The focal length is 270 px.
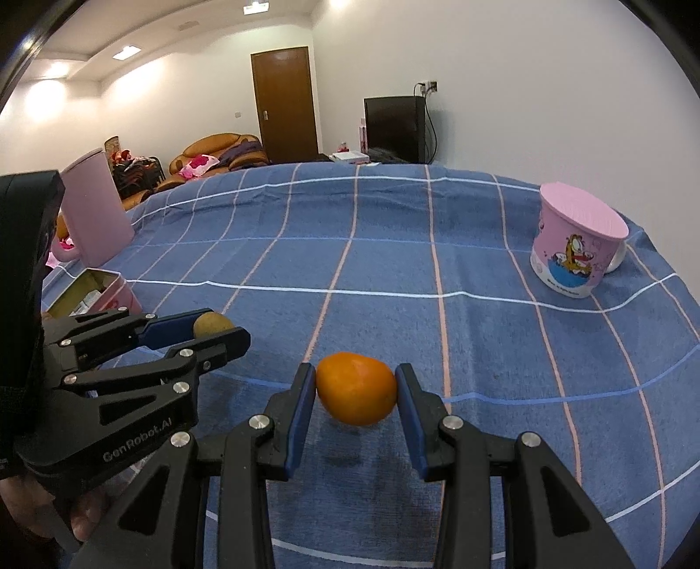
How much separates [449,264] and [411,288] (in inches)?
2.19

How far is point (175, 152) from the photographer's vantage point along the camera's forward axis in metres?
2.977

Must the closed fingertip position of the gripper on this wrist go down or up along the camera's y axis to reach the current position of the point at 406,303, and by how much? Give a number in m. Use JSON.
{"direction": "up", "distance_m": 0.035}

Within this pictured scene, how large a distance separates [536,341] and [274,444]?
189 millimetres

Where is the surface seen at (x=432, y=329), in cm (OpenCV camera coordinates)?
(5.5, 2.0, 18.2)

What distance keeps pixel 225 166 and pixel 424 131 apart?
2.604m

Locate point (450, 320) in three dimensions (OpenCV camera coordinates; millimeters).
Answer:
(71, 14, 185)

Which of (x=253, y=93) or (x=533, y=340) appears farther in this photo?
(x=253, y=93)

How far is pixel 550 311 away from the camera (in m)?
0.187

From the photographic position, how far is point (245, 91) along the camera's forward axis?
2.880m

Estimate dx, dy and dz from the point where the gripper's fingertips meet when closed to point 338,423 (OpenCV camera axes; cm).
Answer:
(-0.9, 3.0, 0.7)

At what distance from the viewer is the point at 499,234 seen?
27.3cm

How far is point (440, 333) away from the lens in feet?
0.582

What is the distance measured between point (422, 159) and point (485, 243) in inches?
53.02

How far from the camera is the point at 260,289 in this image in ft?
0.774

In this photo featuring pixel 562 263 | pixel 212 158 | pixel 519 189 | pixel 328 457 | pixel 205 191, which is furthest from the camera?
pixel 212 158

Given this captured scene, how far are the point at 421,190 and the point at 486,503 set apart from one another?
1.018 feet

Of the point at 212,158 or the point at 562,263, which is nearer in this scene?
the point at 562,263

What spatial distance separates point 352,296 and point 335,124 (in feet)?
11.785

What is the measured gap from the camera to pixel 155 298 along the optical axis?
0.237 m

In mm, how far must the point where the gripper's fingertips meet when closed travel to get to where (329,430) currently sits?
36

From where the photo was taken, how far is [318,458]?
0.121 meters

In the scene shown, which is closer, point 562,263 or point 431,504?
point 431,504

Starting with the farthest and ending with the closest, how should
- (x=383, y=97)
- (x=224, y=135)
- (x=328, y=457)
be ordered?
(x=224, y=135)
(x=383, y=97)
(x=328, y=457)

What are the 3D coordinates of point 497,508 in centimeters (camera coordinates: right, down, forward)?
(7.1, 10.1, 8.7)

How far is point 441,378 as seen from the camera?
0.492 feet

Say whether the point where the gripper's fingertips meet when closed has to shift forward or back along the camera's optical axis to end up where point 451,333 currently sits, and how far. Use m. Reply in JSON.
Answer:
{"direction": "forward", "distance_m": 0.046}
